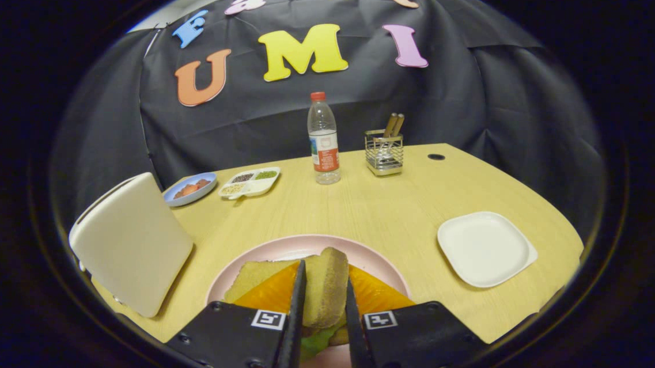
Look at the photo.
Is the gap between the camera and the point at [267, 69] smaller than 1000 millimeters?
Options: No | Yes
Yes
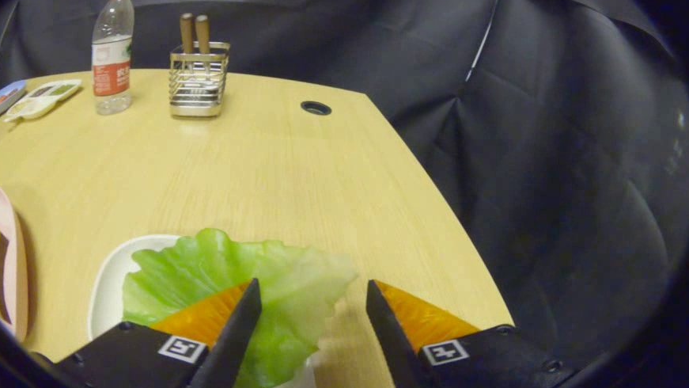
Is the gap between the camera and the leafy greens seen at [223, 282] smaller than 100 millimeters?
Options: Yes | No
No
